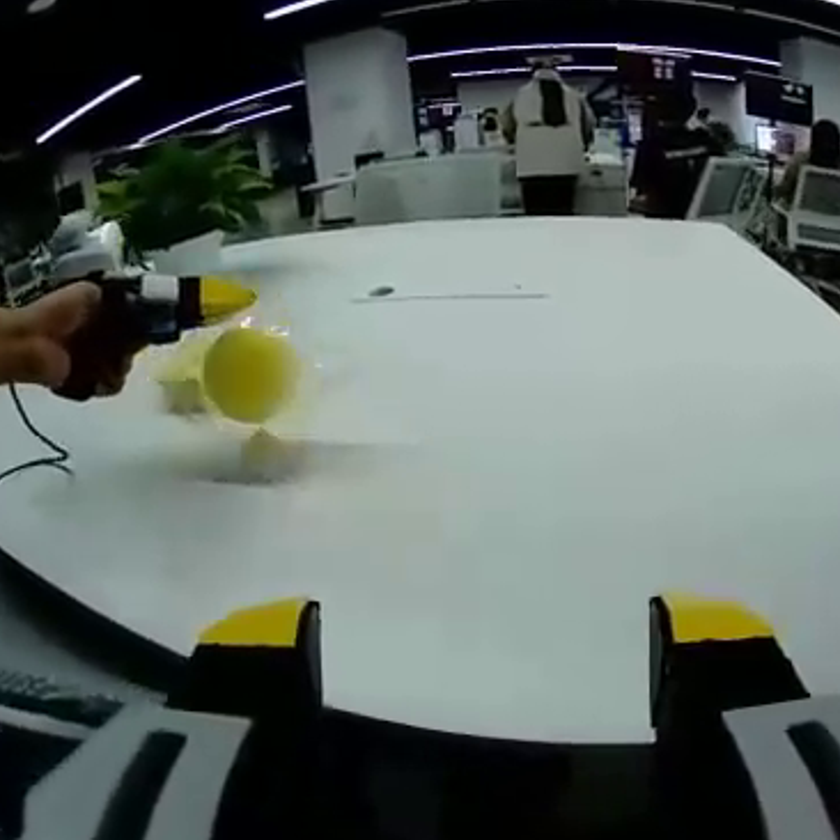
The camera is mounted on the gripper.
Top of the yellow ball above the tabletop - 10.1cm
